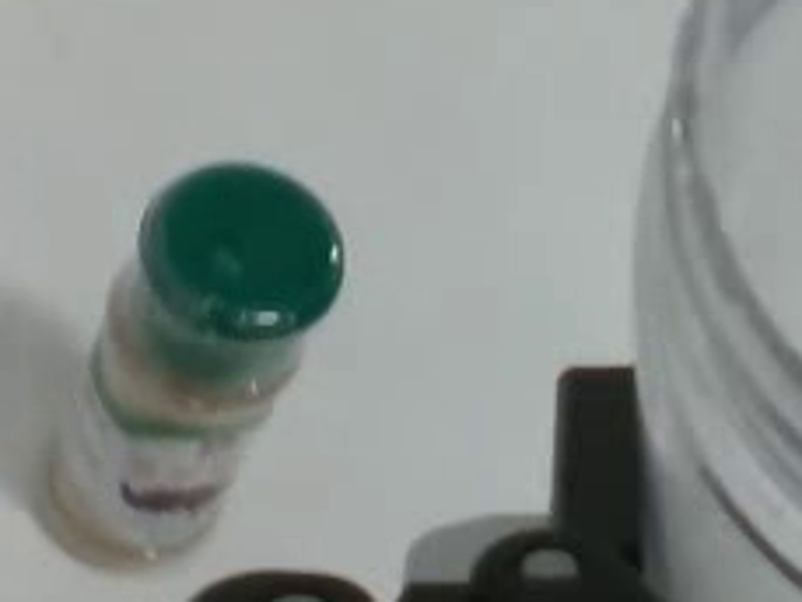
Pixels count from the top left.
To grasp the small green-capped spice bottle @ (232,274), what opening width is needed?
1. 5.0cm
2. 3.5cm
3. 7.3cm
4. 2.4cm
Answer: 2
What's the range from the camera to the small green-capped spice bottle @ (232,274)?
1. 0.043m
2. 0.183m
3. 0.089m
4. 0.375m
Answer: 4
